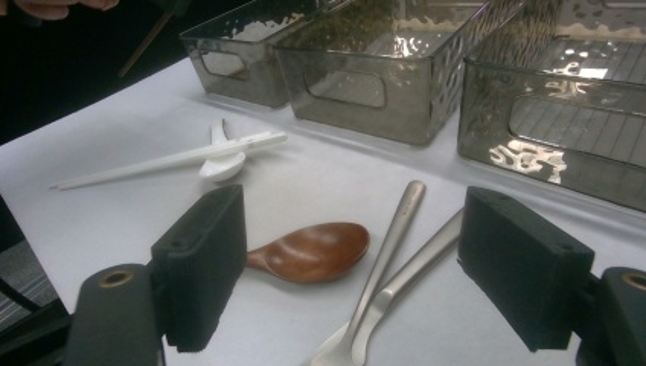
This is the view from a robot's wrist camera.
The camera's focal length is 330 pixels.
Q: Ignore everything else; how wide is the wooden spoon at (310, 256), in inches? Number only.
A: 1.3
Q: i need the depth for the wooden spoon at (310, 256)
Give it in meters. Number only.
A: 0.195
